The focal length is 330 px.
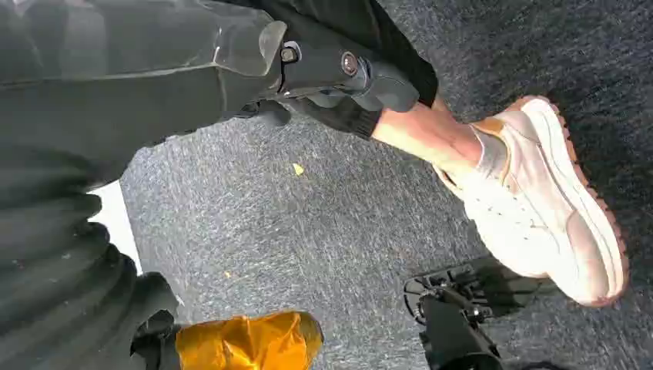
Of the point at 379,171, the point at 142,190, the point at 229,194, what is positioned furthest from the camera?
the point at 142,190

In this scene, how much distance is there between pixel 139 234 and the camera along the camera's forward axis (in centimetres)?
132.1

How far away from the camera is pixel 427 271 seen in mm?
656

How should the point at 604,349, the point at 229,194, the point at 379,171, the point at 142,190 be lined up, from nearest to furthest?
the point at 604,349, the point at 379,171, the point at 229,194, the point at 142,190

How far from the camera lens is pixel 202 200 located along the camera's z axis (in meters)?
1.063

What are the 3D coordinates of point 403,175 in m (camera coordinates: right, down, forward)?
(0.139, -0.030, 0.666)

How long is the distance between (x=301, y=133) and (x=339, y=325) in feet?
1.551

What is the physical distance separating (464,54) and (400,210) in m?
0.311

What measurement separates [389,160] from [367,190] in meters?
0.081

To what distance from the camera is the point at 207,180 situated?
3.399 feet

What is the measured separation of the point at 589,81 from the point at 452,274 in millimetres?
377

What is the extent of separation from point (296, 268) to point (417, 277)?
33.1 cm

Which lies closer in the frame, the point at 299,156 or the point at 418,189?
the point at 418,189

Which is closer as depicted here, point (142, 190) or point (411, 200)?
point (411, 200)

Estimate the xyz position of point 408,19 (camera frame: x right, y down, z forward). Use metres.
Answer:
(0.142, -0.326, 0.630)

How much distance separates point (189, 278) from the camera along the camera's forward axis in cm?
114.6

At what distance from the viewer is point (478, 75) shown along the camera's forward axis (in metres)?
0.569

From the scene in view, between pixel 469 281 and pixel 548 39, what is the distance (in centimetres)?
41.5

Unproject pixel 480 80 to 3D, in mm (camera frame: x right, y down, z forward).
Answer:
(252, -189, 568)

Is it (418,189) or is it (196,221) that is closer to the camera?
(418,189)

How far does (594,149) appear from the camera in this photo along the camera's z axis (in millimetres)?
488

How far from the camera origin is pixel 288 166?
840 millimetres

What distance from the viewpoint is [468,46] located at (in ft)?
1.880
